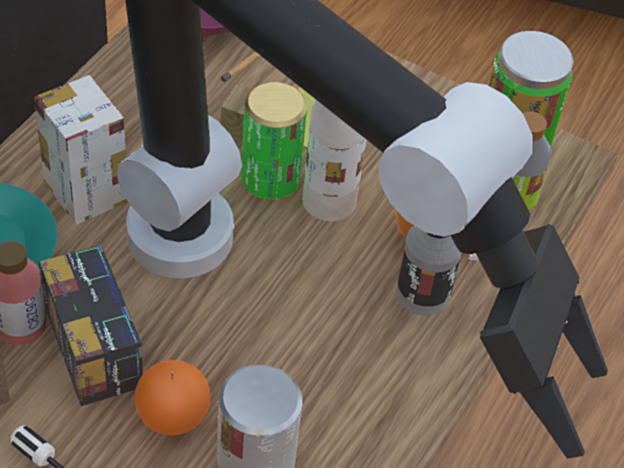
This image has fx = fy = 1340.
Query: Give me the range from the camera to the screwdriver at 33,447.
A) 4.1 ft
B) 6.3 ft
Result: A
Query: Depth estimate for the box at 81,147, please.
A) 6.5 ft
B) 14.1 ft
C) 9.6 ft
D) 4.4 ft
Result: D
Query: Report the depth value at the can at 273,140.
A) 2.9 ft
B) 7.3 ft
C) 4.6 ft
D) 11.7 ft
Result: C
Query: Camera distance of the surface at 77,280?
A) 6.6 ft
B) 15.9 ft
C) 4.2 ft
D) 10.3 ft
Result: C
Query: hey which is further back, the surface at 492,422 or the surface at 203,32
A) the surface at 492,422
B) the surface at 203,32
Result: A
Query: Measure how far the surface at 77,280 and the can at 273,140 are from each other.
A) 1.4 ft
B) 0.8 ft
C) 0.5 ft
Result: B
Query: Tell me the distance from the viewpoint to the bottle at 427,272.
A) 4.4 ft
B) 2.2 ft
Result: A
